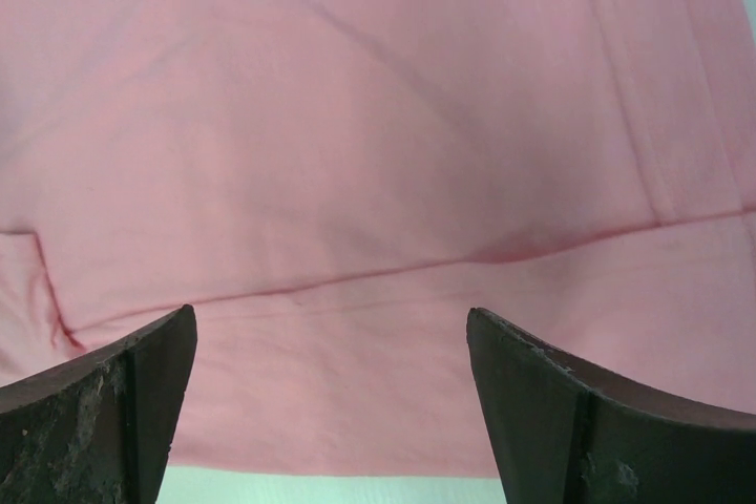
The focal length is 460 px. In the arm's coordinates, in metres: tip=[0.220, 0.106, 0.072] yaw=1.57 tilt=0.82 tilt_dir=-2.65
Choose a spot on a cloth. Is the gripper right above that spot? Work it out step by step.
Cloth: at (334, 168)
Going straight down, the gripper lands at: (393, 281)
Error right in the image ≈ -0.028 m
Error up in the image ≈ 0.049 m
Image right, in the arm's axes = (cos(yaw), sin(yaw)) = (cos(1.57), sin(1.57)) = (0.001, 1.000)
Image up, in the arm's axes = (-sin(yaw), cos(yaw)) = (-1.000, 0.001)
Move = error right · image right + error up · image up = -0.028 · (0.001, 1.000) + 0.049 · (-1.000, 0.001) = (-0.049, -0.028) m
Goal = tip + move = (0.220, 0.106) + (-0.049, -0.028) = (0.171, 0.078) m
Distance to move = √((-0.049)² + (-0.028)²) = 0.056 m
Lined up (within 0.02 m)? 0.056 ≥ 0.02, so no
